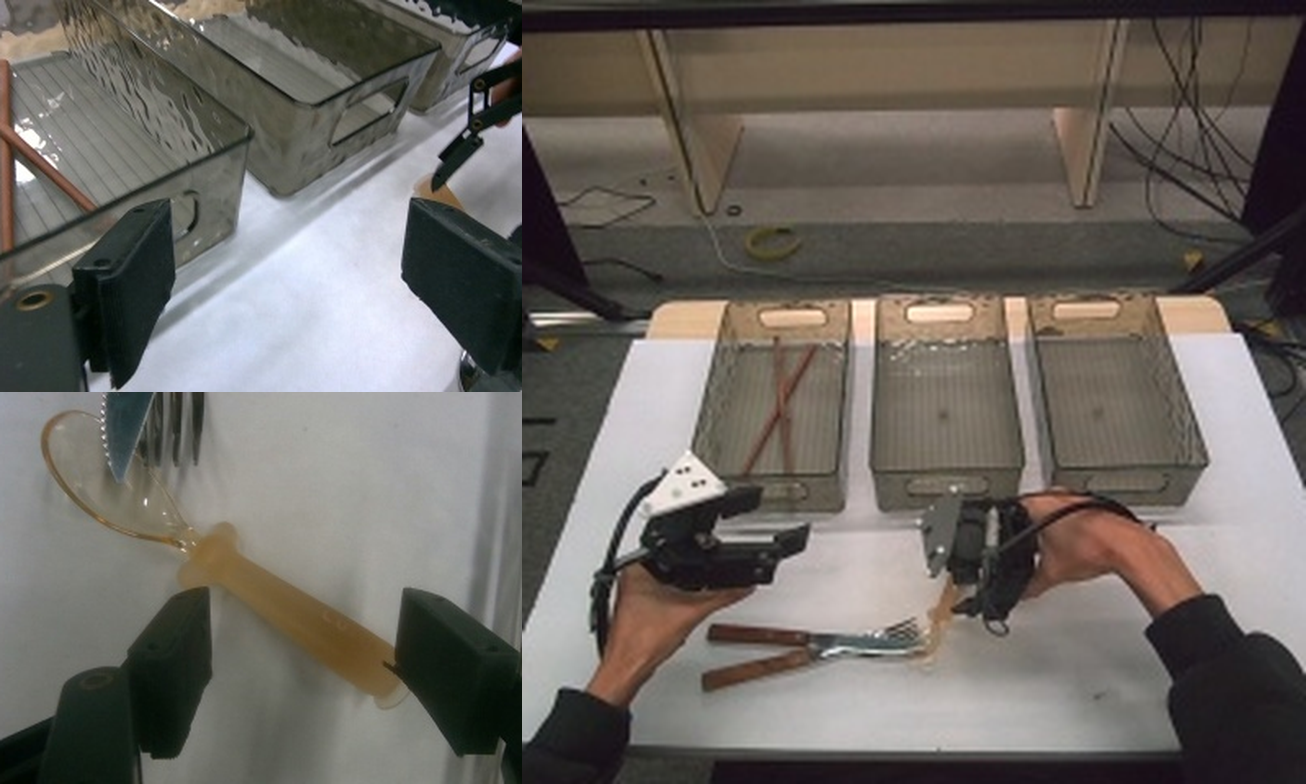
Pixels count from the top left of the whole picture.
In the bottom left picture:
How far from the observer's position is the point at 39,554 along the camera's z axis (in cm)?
11.2

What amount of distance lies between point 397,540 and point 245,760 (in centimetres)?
9.4

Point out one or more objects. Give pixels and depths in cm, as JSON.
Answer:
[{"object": "fork", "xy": [171, 420], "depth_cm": 11.8}, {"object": "knife", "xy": [123, 433], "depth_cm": 10.7}]

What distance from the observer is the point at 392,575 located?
128 millimetres

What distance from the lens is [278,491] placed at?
0.404 feet

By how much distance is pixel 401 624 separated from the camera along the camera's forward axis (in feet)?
0.299

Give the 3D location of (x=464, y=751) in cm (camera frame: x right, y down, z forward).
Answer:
(4.1, 3.3, 7.1)

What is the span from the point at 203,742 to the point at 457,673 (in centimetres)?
8.3

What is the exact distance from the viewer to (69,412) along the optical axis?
11.4 cm

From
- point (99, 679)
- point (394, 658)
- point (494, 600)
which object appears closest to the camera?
point (99, 679)

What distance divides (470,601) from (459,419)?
7.1 cm

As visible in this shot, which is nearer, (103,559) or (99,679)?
(99,679)

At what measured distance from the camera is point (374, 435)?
12.9 centimetres

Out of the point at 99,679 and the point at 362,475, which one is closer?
the point at 99,679

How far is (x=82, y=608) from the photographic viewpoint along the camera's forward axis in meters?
0.114

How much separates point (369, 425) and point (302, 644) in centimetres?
8.3

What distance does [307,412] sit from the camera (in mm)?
125

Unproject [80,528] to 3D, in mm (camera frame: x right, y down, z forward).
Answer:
(-57, -19, 114)
